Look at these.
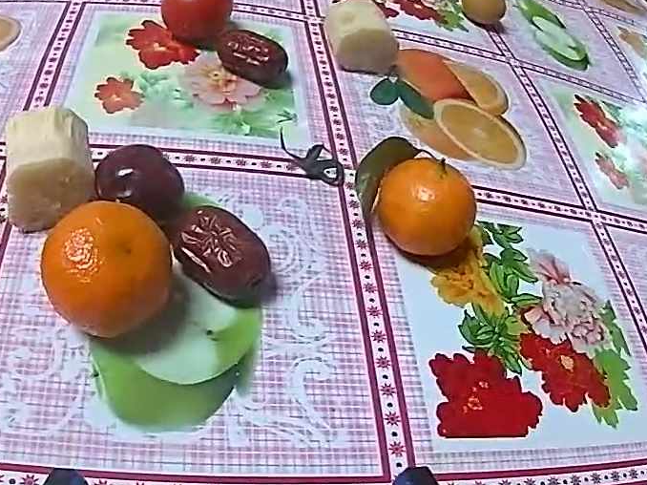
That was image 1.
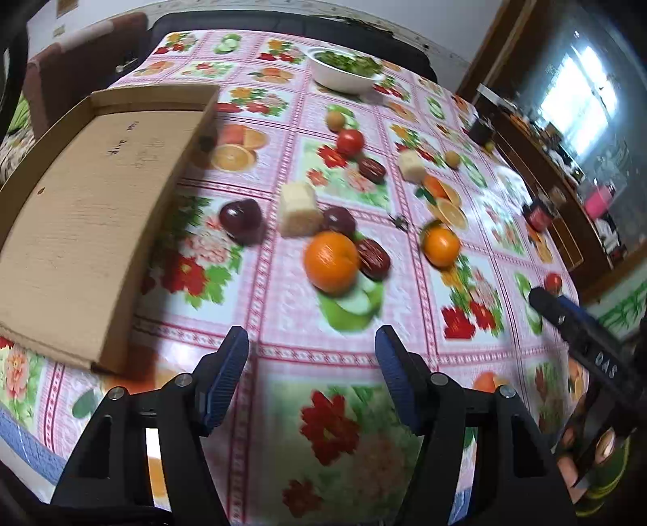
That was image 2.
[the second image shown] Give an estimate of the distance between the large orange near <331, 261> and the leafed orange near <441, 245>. 10.5 cm.
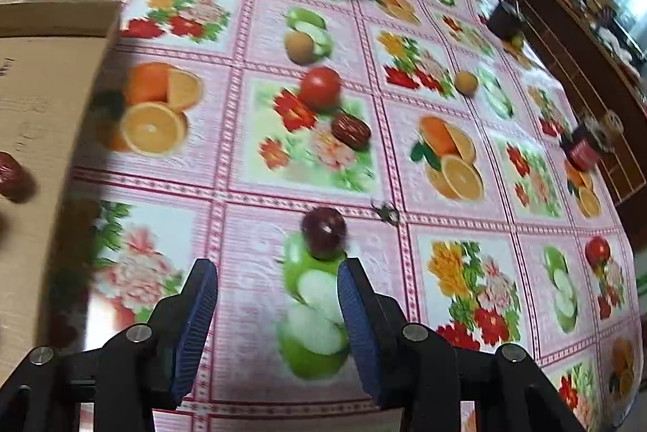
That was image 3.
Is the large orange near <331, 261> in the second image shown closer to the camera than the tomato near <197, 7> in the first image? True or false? True.
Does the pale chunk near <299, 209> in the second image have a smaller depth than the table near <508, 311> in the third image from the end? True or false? True.
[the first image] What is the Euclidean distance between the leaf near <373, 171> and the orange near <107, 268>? 9.7 cm.
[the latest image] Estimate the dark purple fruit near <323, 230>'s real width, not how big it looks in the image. 2.5 cm.
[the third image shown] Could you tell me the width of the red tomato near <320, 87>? 3.1 cm.
